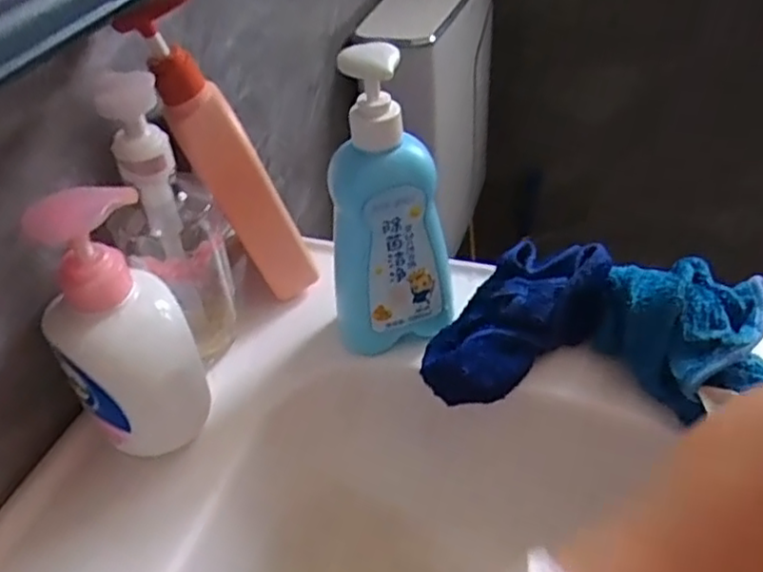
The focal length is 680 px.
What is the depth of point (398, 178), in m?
0.419
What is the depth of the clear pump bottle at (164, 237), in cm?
44.1
